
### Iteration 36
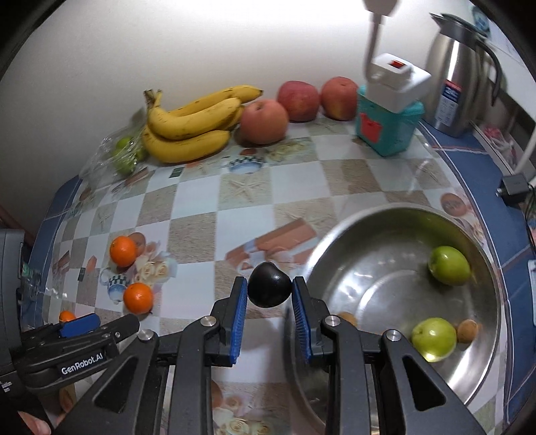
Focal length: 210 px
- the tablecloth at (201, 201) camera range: 25 cm
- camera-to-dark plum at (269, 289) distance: 12 cm

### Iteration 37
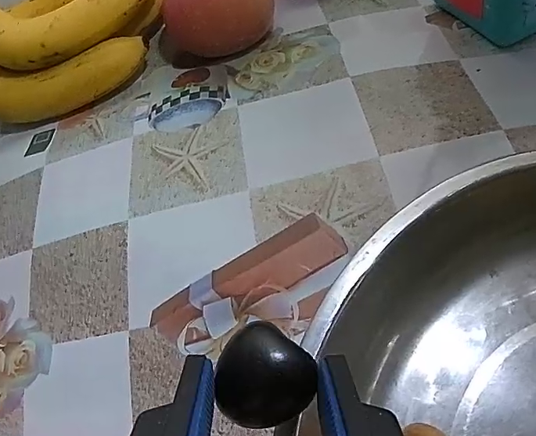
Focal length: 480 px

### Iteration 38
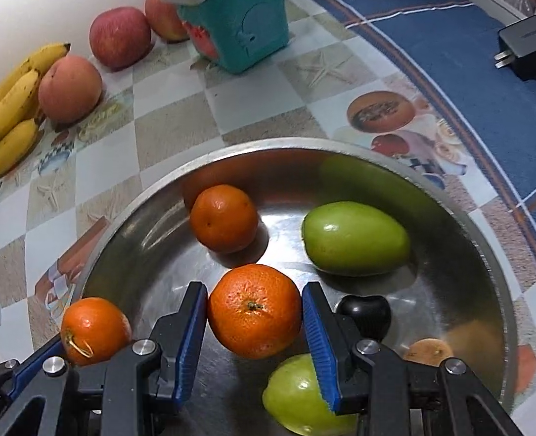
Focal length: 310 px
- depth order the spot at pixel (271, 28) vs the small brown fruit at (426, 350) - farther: The spot at pixel (271, 28)
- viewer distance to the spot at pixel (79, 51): 30 cm
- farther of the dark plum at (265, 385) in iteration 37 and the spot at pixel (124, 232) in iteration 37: The spot at pixel (124, 232) in iteration 37
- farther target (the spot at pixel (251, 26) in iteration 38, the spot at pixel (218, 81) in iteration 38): The spot at pixel (218, 81) in iteration 38

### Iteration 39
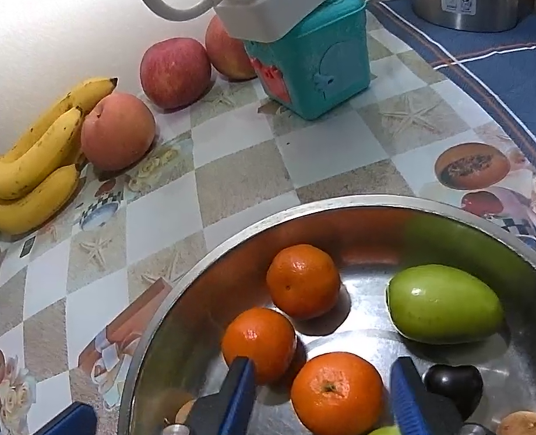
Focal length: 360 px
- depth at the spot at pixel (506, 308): 14 cm
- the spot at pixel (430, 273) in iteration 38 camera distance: 14 cm
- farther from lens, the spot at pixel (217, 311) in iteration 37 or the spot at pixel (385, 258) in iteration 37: The spot at pixel (217, 311) in iteration 37

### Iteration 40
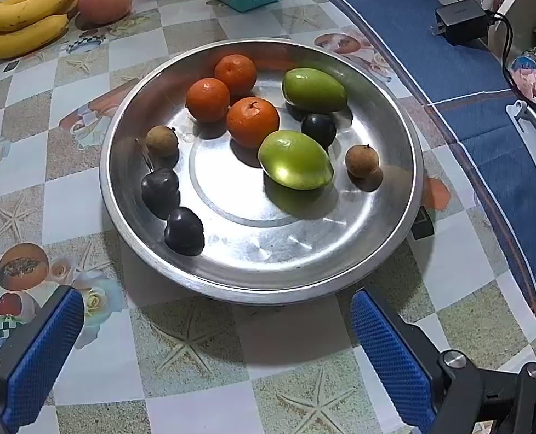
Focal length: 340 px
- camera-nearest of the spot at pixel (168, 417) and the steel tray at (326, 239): The spot at pixel (168, 417)
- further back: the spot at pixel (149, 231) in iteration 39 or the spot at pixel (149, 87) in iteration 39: The spot at pixel (149, 87) in iteration 39
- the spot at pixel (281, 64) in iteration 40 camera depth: 29 cm
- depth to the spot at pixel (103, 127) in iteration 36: 34 cm
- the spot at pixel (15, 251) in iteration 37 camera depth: 26 cm
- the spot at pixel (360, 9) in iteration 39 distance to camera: 21 cm
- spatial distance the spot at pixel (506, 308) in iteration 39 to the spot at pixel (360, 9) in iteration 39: 21 cm
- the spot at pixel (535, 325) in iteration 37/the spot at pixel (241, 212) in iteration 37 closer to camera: The spot at pixel (535, 325) in iteration 37
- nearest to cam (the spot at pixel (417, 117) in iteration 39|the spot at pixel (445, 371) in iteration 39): The spot at pixel (445, 371) in iteration 39
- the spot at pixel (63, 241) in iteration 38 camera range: 20 cm
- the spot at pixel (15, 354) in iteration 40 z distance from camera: 6 cm
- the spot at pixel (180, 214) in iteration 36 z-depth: 25 cm
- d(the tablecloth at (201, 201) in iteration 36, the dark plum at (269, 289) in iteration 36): 17 cm
